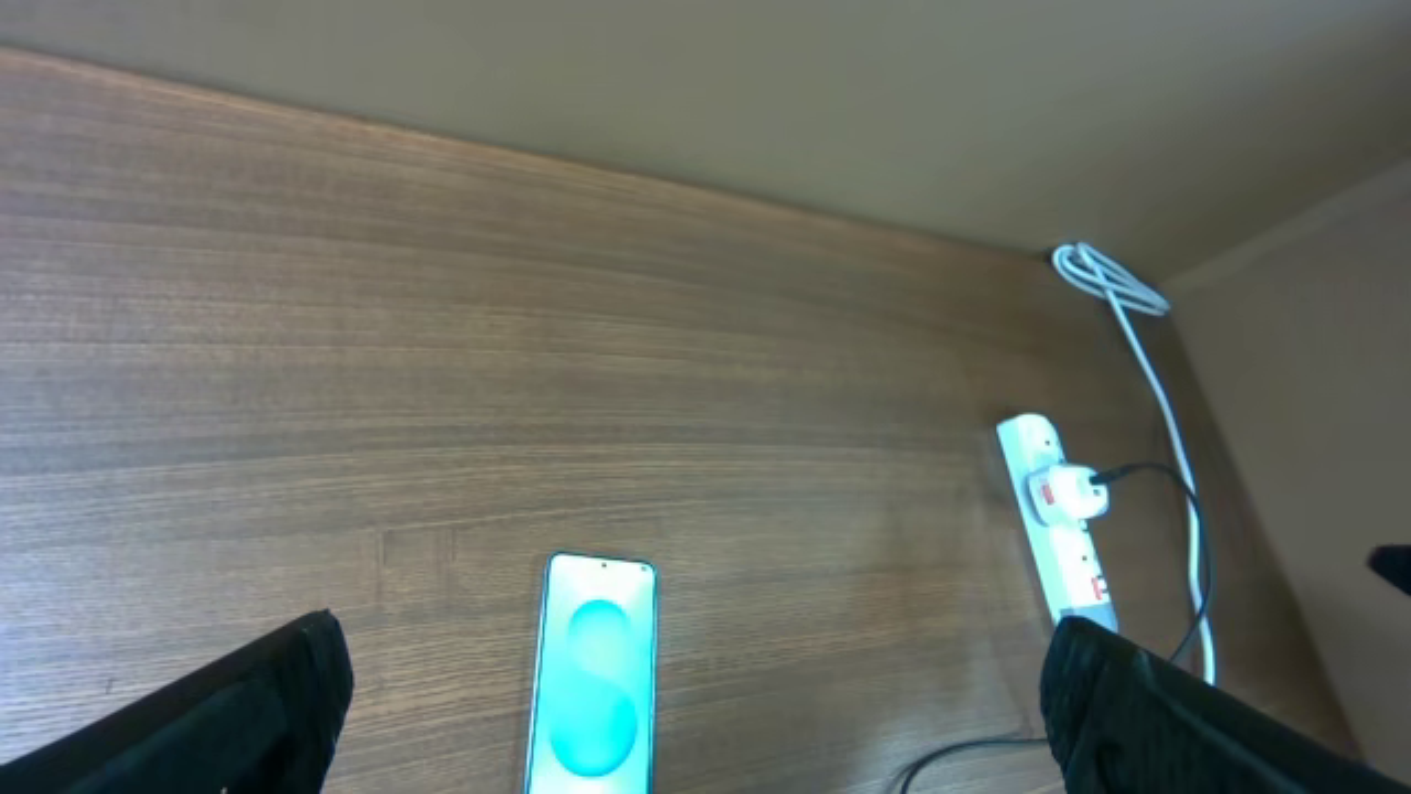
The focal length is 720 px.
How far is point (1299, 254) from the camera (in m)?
0.817
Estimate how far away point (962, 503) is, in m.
0.610
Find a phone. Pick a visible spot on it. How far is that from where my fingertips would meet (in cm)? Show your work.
Where the fingertips would meet: at (699, 651), depth: about 9.5 cm
Phone: at (596, 673), depth: about 40.7 cm
Ahead = object depth - fingertip depth = 40.7 - 9.5 = 31.2 cm
Right of the fingertips: about -6.2 cm
Down from the fingertips: about 12.3 cm
Total distance = sqrt(ahead^2 + right^2 + down^2) = sqrt(31.2^2 + (-6.2)^2 + 12.3^2) = 34.1 cm
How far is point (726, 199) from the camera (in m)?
0.619
